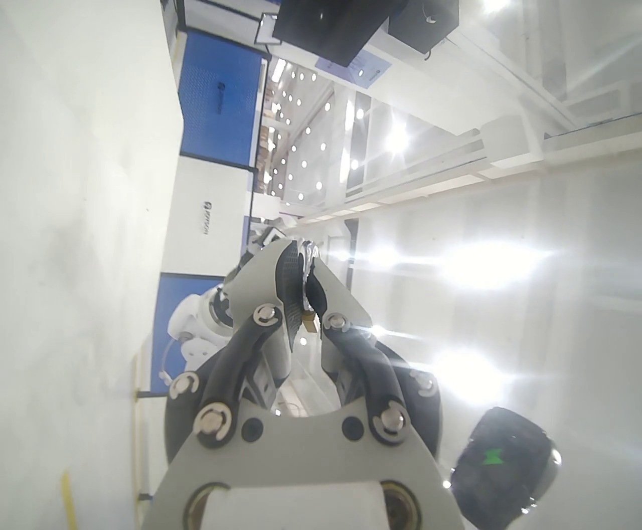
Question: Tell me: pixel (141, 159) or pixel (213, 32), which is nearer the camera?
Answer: pixel (141, 159)

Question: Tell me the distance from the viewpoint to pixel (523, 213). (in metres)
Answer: 3.89

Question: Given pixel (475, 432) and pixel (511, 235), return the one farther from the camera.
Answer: pixel (511, 235)

